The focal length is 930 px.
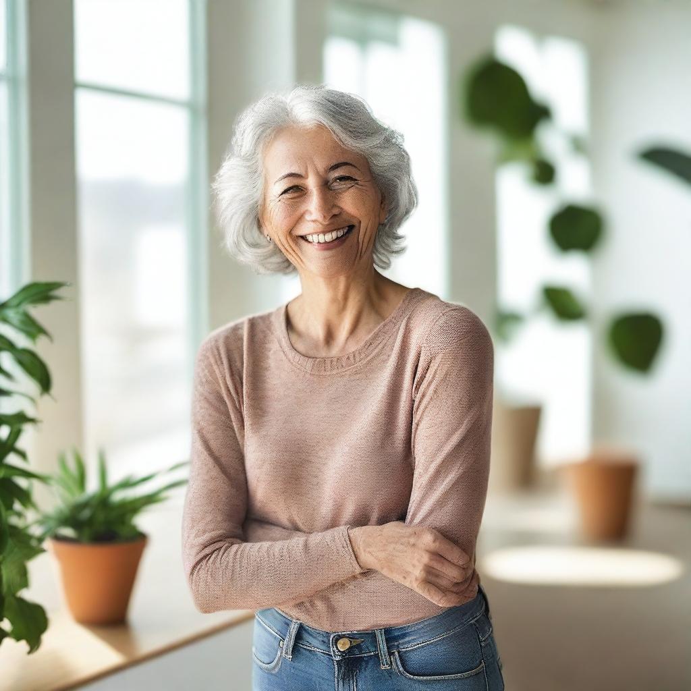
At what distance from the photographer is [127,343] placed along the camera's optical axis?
3.18 meters

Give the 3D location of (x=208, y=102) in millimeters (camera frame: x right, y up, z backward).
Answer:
(-488, 869, -3311)

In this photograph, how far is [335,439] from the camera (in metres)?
1.47

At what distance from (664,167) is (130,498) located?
2383 mm

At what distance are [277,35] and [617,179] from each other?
2863 millimetres

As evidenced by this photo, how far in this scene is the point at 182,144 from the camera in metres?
3.30

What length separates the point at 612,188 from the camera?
18.2ft

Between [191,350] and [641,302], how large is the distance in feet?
10.2

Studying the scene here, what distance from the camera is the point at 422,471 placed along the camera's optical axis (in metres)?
1.40

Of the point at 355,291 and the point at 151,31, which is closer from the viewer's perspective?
the point at 355,291

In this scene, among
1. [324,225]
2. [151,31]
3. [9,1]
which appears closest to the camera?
[324,225]

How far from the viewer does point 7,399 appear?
2.65 metres

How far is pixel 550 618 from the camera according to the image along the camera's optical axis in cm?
368

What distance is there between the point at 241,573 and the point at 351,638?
7.9 inches

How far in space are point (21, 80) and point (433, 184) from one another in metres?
2.38

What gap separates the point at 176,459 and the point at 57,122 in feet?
4.32

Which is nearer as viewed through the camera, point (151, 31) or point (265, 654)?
point (265, 654)

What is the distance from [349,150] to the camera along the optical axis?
4.84 ft

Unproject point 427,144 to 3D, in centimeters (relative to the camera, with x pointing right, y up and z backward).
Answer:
(40, 99, -457)

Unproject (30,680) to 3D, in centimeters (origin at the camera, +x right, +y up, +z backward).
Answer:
(-70, -74, -206)

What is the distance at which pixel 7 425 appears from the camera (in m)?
2.04

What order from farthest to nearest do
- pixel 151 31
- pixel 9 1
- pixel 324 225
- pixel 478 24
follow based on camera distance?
pixel 478 24 > pixel 151 31 > pixel 9 1 > pixel 324 225

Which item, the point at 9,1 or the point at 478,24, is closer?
the point at 9,1
